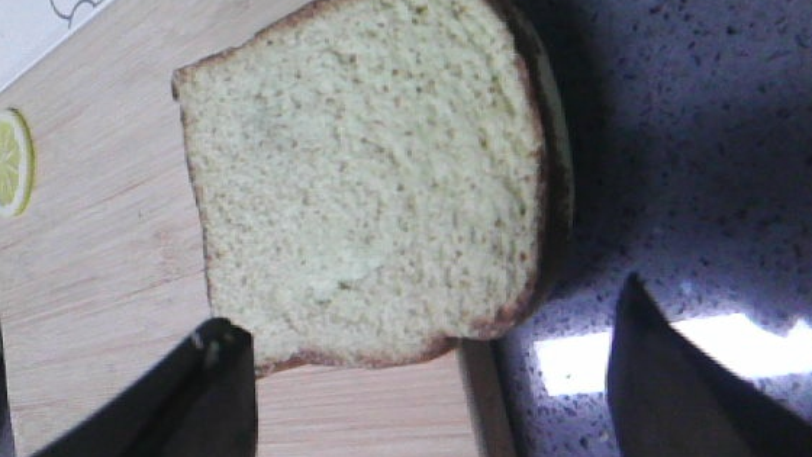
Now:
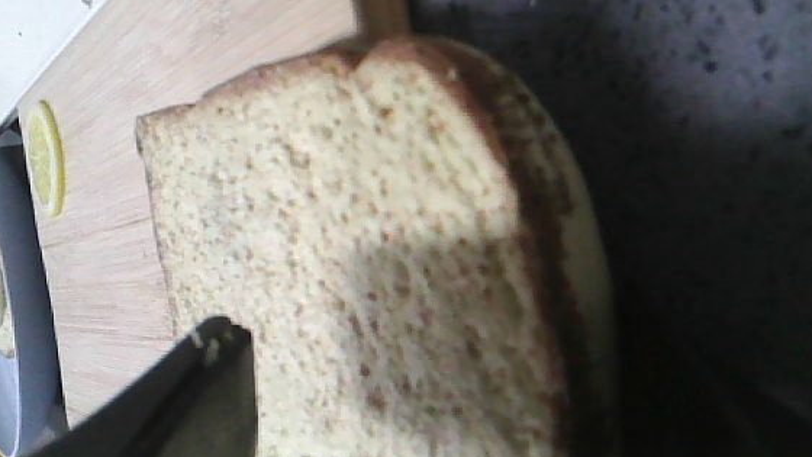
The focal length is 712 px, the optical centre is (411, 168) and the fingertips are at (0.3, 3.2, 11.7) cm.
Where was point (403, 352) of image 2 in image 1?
[432, 163]
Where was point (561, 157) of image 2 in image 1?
[530, 27]
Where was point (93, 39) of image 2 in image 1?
[89, 39]
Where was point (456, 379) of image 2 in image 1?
[472, 166]
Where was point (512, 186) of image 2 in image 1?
[510, 32]
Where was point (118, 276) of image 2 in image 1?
[101, 246]
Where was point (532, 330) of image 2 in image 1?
[523, 115]
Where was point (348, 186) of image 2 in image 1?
[390, 65]
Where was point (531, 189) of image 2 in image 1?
[519, 36]
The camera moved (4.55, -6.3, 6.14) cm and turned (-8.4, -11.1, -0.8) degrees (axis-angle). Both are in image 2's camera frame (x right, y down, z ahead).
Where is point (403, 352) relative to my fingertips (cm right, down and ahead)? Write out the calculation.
In image 1: (432, 163)
Lens distortion: small
Corrected for the turn = (432, 163) rotated by (8.4, 11.1, 0.8) degrees = (575, 57)
Parallax in y = 57 − 352 = -295 px
Pixels from centre = 57 − 168 = -111 px
Depth = (focal length × move down − pixels from centre × move ahead) ÷ parallax = (712 × (-6.3) − (-111) × 6.14) ÷ (-295) = (-4485.6 − (-681.54)) ÷ (-295) = -3804.06 ÷ (-295) = 12.9 cm
Right of the camera = (x − centre x) × depth ÷ focal length = (403 − 411) × 12.9 ÷ 712 = -0.1 cm
Down from the camera = (y − centre y) × depth ÷ focal length = (352 − 168) × 12.9 ÷ 712 = 3.3 cm
From the fingertips = (right, down, depth) − fingertips = (-0.1, 3.3, 12.9) − (0.3, 3.2, 11.7) = (-0.4, 0.1, 1.2) cm
Would the fingertips close on that exact spot? maybe
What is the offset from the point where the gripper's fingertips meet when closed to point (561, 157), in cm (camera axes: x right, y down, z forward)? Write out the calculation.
In image 1: (530, 27)
Lens distortion: small
Corrected for the turn = (530, 27) rotated by (8.4, 11.1, 0.8) degrees = (690, -94)
Parallax in y = -94 − 157 = -251 px
Pixels from centre = -94 − 168 = -262 px
Depth = (focal length × move down − pixels from centre × move ahead) ÷ parallax = (712 × (-6.3) − (-262) × 6.14) ÷ (-251) = (-4485.6 − (-1608.68)) ÷ (-251) = -2876.92 ÷ (-251) = 11.5 cm
Right of the camera = (x − centre x) × depth ÷ focal length = (561 − 411) × 11.5 ÷ 712 = 2.4 cm
Down from the camera = (y − centre y) × depth ÷ focal length = (157 − 168) × 11.5 ÷ 712 = -0.2 cm
From the fingertips = (right, down, depth) − fingertips = (2.4, -0.2, 11.5) − (0.3, 3.2, 11.7) = (2.1, -3.4, -0.2) cm
Would the fingertips close on that exact spot? no
